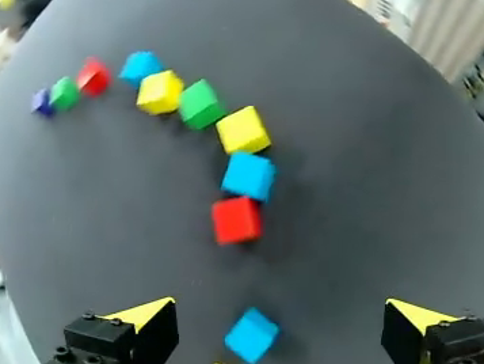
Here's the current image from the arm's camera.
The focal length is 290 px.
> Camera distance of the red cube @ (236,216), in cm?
around 22.2 centimeters
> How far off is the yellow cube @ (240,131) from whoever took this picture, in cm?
around 22.7 centimeters
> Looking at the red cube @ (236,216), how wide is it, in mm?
around 36 millimeters
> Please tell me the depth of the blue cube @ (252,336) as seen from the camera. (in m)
around 0.211 meters
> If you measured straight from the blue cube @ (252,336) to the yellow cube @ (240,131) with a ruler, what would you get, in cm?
around 16.7 centimeters
